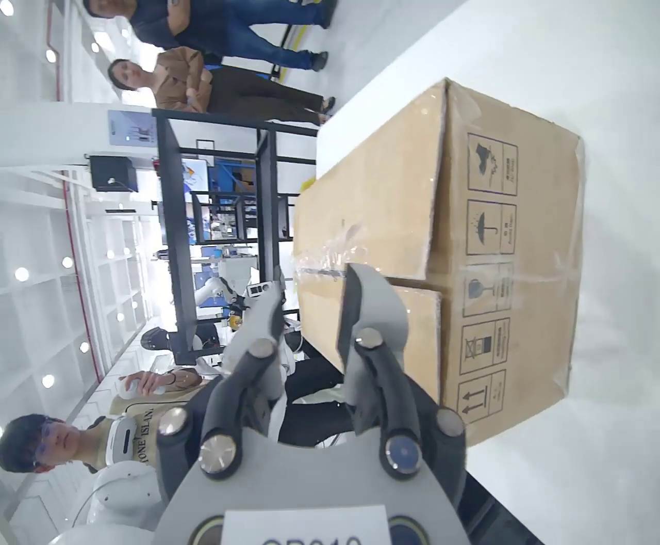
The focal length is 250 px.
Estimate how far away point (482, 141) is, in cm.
15.5
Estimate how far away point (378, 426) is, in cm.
6.8
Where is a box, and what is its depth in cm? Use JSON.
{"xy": [495, 249], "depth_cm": 16.6}
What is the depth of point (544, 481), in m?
0.236
